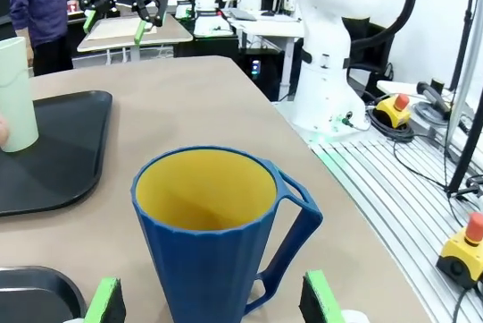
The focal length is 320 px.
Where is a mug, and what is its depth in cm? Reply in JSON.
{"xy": [217, 235], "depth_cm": 13.9}
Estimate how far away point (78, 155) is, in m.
0.404
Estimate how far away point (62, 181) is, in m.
0.357
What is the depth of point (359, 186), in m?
0.595
